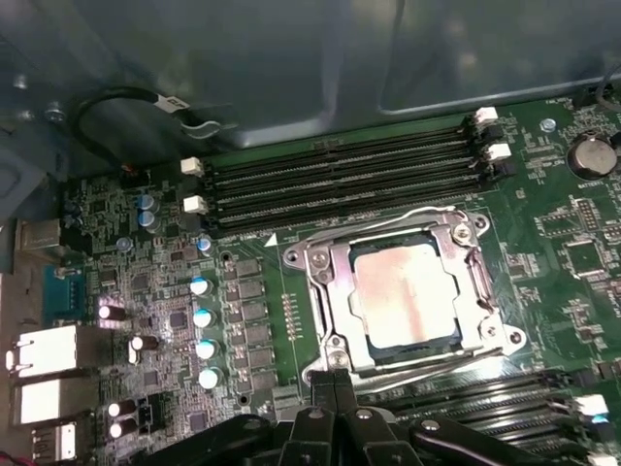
### What's the z-distance of the closed cpu cover @ 343,303 from the camera?
1. 7.5 cm
2. 11.4 cm
3. 4.9 cm
4. 17.5 cm
4.

### distance camera the spot at pixel 91,416
1. 16.5 cm
2. 9.3 cm
3. 29.3 cm
1.

### What's the depth to the spot at pixel 82,254?
1. 3.5 cm
2. 6.1 cm
3. 10.6 cm
4. 18.4 cm
4.

### Could you estimate how far the spot at pixel 311,282 is from the camera?
1. 34.4 cm
2. 18.0 cm
3. 9.4 cm
4. 4.9 cm
2.

### Quick sanity check: the spot at pixel 318,362 more than 20 cm out from the camera?
1. No
2. Yes
1.

